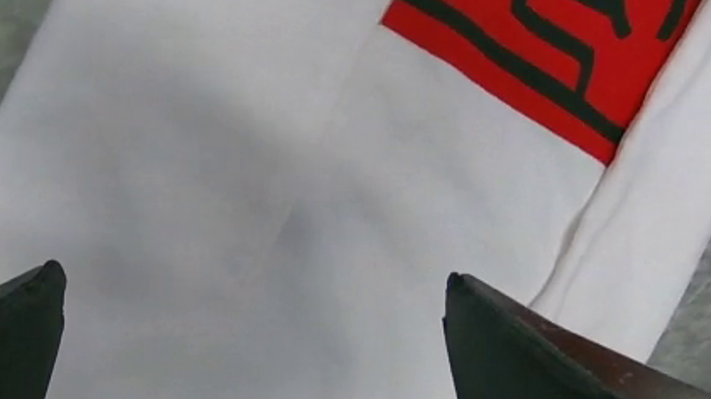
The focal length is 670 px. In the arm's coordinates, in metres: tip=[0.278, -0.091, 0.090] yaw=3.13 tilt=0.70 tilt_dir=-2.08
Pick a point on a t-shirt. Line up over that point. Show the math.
T-shirt: at (312, 90)
Spot straight below the gripper: (172, 196)
Error right in the picture: about 0.048 m
Error up in the picture: about 0.034 m
Picture right, in the arm's axes = (cos(yaw), sin(yaw)) = (cos(3.13), sin(3.13)) = (-1.000, 0.012)
Picture up, in the arm's axes = (-sin(yaw), cos(yaw)) = (-0.012, -1.000)
Move = error right * picture right + error up * picture up = 0.048 * (-1.000, 0.012) + 0.034 * (-0.012, -1.000) = (-0.048, -0.033) m
Goal = tip + move = (0.278, -0.091) + (-0.048, -0.033) = (0.230, -0.124) m
Length of the move = sqrt((-0.048)^2 + (-0.033)^2) = 0.058 m
Lined up to begin with (within 0.02 m)? 0.058 >= 0.02, so no
